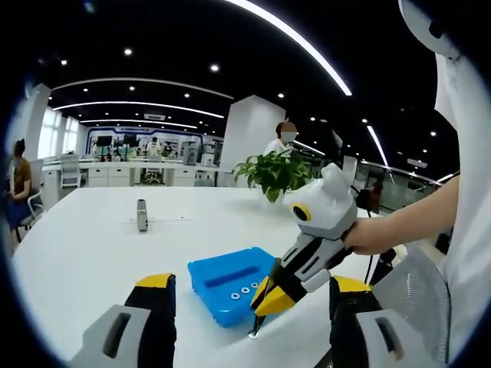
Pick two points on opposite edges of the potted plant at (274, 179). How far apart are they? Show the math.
True size: about 22.4 cm
Opposite edges: (258, 155), (284, 193)
Size in the image = sqrt((284 - 258)^2 + (193 - 155)^2) = 46 px
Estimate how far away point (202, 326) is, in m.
0.172
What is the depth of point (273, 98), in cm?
311.2
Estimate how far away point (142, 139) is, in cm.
424.9
